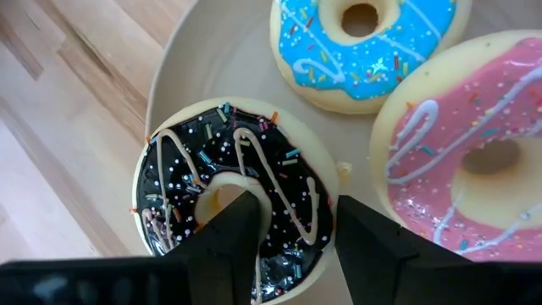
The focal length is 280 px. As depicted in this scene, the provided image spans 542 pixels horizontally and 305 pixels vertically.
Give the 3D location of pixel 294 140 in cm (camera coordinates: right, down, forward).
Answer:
(0.7, -0.5, 9.4)

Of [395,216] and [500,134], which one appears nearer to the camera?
[500,134]

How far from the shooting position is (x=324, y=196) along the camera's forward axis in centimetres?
9.5

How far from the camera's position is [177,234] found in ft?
0.346

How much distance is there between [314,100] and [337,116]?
2.1 cm

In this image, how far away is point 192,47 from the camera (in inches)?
5.82

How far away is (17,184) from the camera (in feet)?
0.690

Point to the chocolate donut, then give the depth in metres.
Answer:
(233, 191), 0.107 metres

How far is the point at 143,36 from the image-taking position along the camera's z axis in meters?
0.186

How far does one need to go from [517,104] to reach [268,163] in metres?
0.079

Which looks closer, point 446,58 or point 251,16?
point 446,58

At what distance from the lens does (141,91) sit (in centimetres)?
18.4

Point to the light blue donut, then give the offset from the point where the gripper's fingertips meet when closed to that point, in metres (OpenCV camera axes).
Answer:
(364,47), offset (0.027, -0.063, 0.000)

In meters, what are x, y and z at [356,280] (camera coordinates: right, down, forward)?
(0.025, 0.037, 0.082)

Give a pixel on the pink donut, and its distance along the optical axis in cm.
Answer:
(474, 161), 9.9 cm

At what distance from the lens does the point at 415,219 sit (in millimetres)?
107

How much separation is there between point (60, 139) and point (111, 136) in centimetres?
4.7

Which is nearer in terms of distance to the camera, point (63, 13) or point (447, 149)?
point (447, 149)

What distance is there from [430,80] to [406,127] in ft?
0.056

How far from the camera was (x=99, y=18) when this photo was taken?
19.9 centimetres
